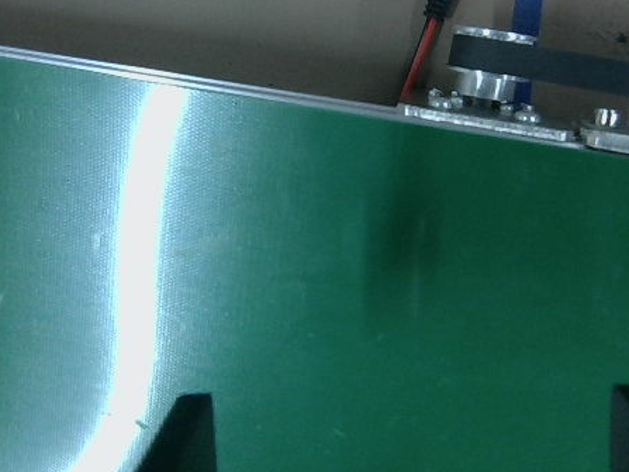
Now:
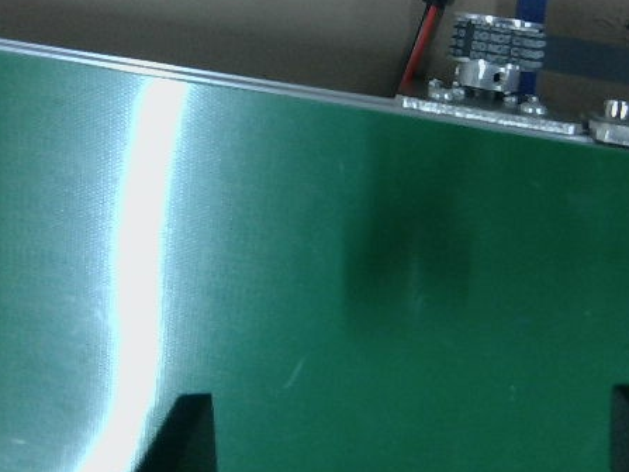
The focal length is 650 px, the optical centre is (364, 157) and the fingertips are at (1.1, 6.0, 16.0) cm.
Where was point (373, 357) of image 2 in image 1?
[374, 354]
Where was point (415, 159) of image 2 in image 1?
[416, 164]
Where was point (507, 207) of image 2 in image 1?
[503, 210]
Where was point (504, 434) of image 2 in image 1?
[502, 431]
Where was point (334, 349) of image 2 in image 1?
[336, 347]
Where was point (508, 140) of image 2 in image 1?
[504, 145]
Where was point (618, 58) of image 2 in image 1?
[607, 69]
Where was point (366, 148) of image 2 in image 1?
[367, 153]
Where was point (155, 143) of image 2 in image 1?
[157, 146]
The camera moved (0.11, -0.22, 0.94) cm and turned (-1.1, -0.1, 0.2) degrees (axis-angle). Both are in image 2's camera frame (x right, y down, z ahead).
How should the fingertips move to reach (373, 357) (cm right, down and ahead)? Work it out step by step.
In image 1: (374, 354)
Lens distortion: small
Without the rotation = (374, 354) rotated by (1.1, 0.1, -0.2) degrees = (376, 340)
Disparity in y = 340 - 357 = -17 px
Pixels from centre = 340 - 157 = 183 px
Depth = (focal length * move down - pixels from centre * move ahead) / disparity = (650 * (-0.22) - 183 * 0.94) / (-17) = (-143 - 172.02) / (-17) = -315.02 / (-17) = 18.5 cm
Right of the camera = (x - centre x) * depth / focal length = (373 - 364) * 18.5 / 650 = 0.3 cm
Down from the camera = (y - centre y) * depth / focal length = (357 - 157) * 18.5 / 650 = 5.7 cm
Offset = (right, down, depth) - fingertips = (0.3, 5.7, 18.5) - (1.1, 6.0, 16.0) = (-0.8, -0.3, 2.5) cm
Is that point where the fingertips would close? no
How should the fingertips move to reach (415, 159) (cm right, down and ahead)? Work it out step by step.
In image 1: (416, 164)
Lens distortion: small
Without the rotation = (416, 164) rotated by (1.1, 0.1, -0.2) degrees = (417, 151)
Disparity in y = 151 - 159 = -8 px, too small to triangulate
Estimated depth ≈ 17.3 cm
Right of the camera = (x - centre x) * depth / focal length = (415 - 364) * 17.3 / 650 = 1.4 cm
Down from the camera = (y - centre y) * depth / focal length = (159 - 157) * 17.3 / 650 = 0.1 cm
Offset = (right, down, depth) - fingertips = (1.4, 0.1, 17.3) - (1.1, 6.0, 16.0) = (0.3, -5.9, 1.3) cm
Is that point where the fingertips would close? no
